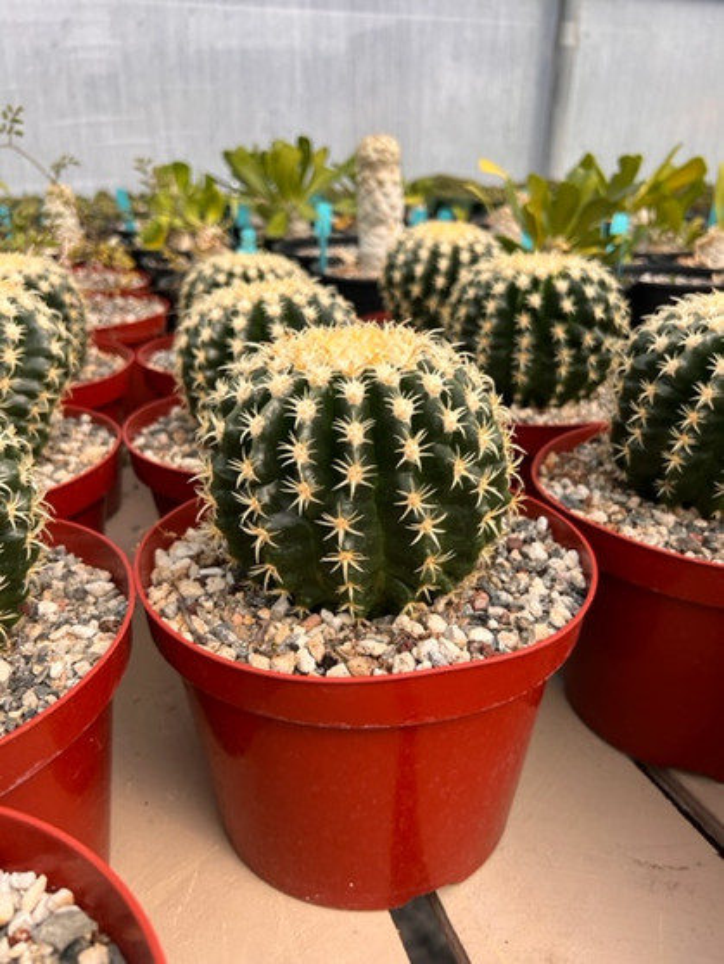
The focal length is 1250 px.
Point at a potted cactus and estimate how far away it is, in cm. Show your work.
Pixel: (353, 612)
Opposite edges: (337, 327), (368, 907)
Apparent size = sqrt((368 - 337)^2 + (907 - 327)^2) = 581 px
Actual size ≈ 19.8 cm
Depth = focal length * actual size / apparent size = 1250 * 19.8 / 581 = 42.6 cm
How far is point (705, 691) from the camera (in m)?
0.497
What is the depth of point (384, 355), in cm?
42.2
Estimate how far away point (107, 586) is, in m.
0.467
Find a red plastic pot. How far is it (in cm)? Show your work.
Pixel: (363, 757)
Opposite edges: (201, 740), (519, 771)
Apparent size = sqrt((519 - 201)^2 + (771 - 740)^2) = 320 px
Actual size ≈ 11.0 cm
Depth = focal length * actual size / apparent size = 1250 * 11.0 / 320 = 43.0 cm
